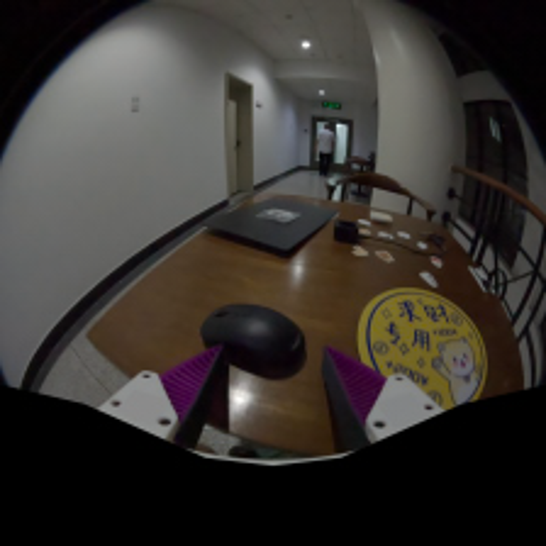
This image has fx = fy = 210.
**the black computer mouse, width**
0.060 m.

**At what distance from the camera does the black computer mouse appear?**
0.178 m.

